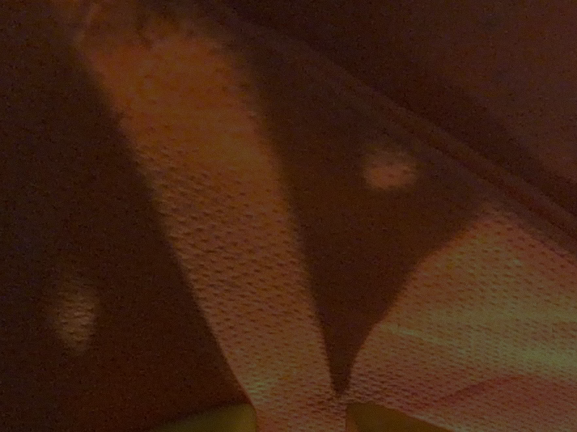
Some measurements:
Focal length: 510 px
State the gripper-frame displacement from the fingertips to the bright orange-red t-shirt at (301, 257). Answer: Head 0.1 cm right, 3.6 cm up and 0.0 cm forward.
